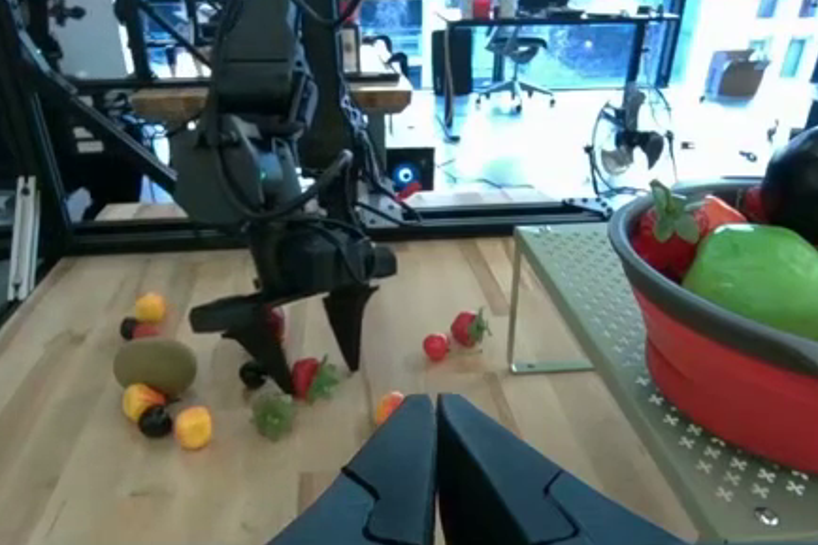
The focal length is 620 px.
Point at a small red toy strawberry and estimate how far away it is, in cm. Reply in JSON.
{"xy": [313, 374], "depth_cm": 52.0}
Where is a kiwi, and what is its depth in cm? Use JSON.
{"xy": [155, 361], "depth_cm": 51.1}
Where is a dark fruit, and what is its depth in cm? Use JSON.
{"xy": [155, 423], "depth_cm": 47.8}
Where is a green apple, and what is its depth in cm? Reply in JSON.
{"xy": [758, 272], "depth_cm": 25.7}
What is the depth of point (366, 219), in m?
0.82
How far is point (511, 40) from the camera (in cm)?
348.8
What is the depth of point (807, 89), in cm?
349.4
